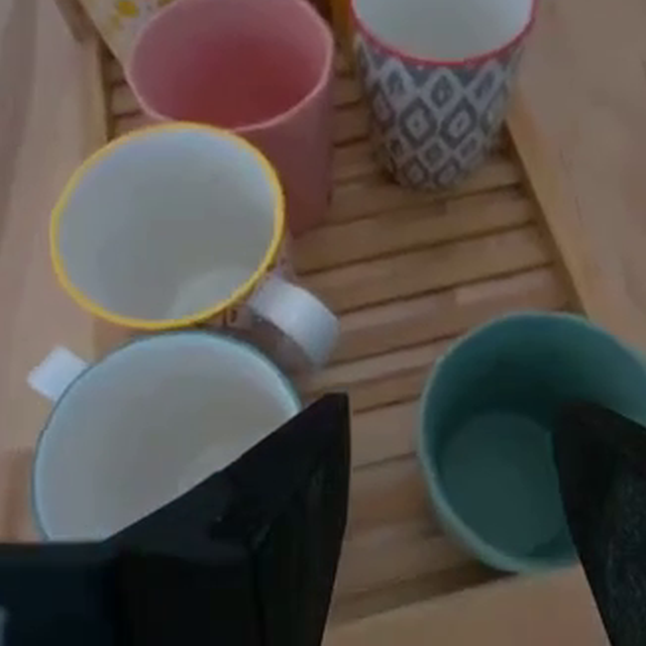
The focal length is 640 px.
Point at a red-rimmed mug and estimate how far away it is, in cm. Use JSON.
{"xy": [442, 6], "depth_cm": 29.3}
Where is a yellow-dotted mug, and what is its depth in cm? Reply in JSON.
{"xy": [169, 215], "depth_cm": 27.9}
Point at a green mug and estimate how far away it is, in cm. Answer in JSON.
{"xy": [534, 361], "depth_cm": 25.7}
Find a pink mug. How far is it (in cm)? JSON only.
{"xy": [230, 66], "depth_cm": 32.4}
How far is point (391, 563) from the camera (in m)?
0.288
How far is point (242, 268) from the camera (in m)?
0.331
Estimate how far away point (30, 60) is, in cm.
41.2
